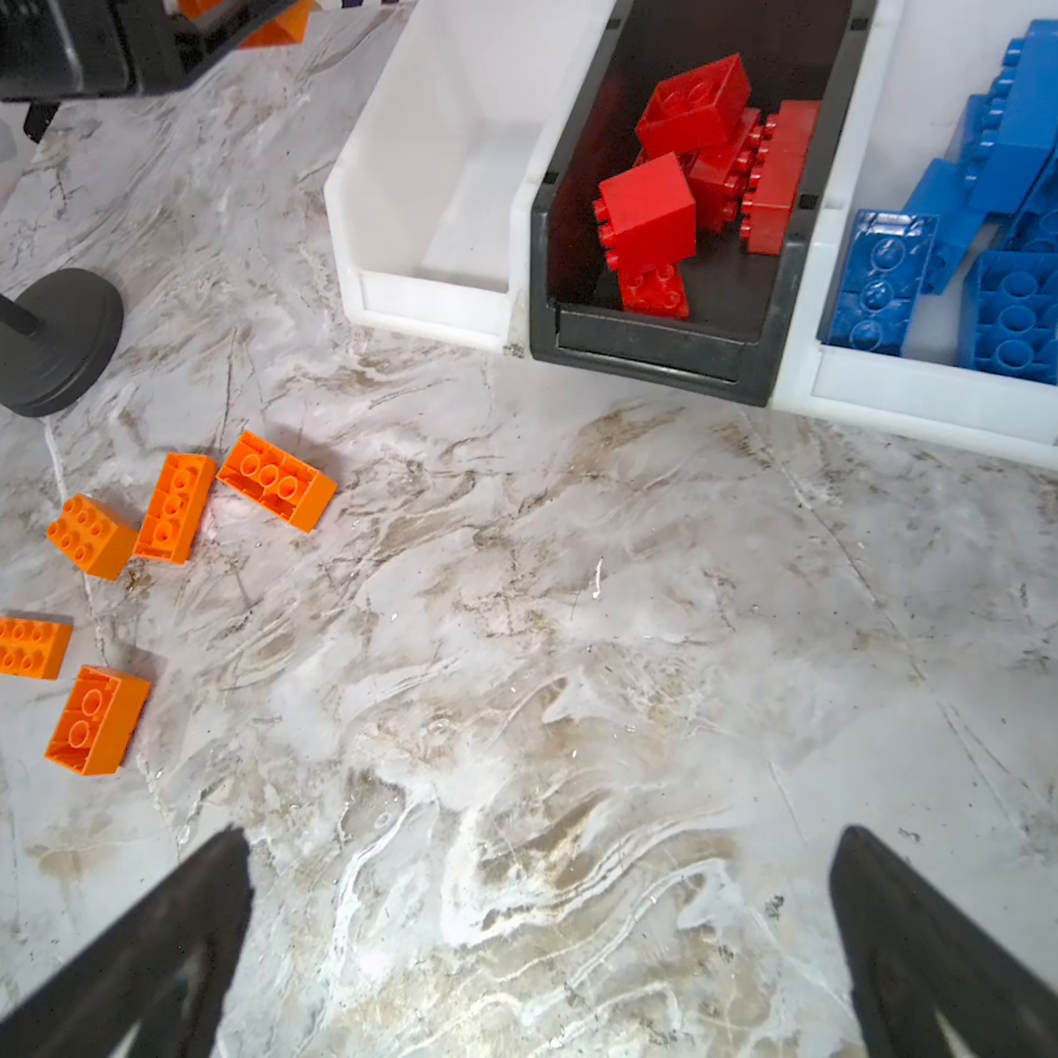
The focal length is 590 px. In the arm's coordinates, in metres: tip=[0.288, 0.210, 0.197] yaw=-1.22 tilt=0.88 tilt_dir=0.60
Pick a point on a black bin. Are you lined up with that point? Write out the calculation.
Black bin: at (798, 41)
Spot straight below the gripper: (654, 804)
Offset right in the image: about 0.100 m
Offset up in the image: about 0.319 m
Image right, in the arm's axes = (cos(yaw), sin(yaw)) = (cos(-1.22), sin(-1.22)) = (0.344, -0.939)
Image up, in the arm's axes = (-sin(yaw), cos(yaw)) = (0.939, 0.344)
Move = offset right * image right + offset up * image up = 0.100 * (0.344, -0.939) + 0.319 * (0.939, 0.344) = (0.334, 0.016) m
New position = tip + move = (0.288, 0.210) + (0.334, 0.016) = (0.622, 0.226) m
Length of the move = sqrt(0.334^2 + 0.016^2) = 0.334 m
Lined up (within 0.02 m)? 0.334 >= 0.02, so no
